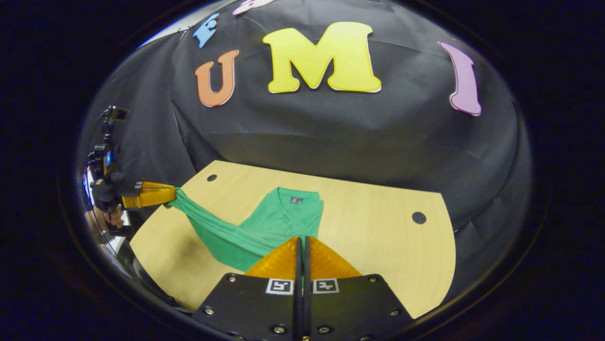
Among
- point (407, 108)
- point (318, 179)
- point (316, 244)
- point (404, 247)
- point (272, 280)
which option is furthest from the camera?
point (318, 179)

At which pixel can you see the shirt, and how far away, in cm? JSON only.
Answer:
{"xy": [282, 219], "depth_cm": 39.9}

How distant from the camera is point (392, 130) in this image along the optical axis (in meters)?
0.38

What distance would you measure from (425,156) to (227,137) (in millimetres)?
786

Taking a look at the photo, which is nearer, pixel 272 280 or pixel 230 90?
pixel 272 280

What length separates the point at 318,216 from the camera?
414 mm

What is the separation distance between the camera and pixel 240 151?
657 mm

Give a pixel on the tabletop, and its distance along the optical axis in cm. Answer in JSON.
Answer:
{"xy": [378, 237], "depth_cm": 32.5}

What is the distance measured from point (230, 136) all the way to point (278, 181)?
1.055 ft

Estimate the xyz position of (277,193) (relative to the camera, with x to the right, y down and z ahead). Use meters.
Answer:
(-0.088, 0.089, 0.517)

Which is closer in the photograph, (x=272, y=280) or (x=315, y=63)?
(x=272, y=280)

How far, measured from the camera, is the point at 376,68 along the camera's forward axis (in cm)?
29.3

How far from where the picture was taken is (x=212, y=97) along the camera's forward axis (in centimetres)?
53.0

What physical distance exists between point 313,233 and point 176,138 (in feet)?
2.96

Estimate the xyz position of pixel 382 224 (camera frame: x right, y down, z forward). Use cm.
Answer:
(22.3, 16.9, 35.8)

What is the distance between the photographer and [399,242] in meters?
0.29

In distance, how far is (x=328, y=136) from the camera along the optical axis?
0.47 m

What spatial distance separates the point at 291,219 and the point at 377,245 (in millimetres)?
243

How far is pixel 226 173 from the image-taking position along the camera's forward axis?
0.65 m
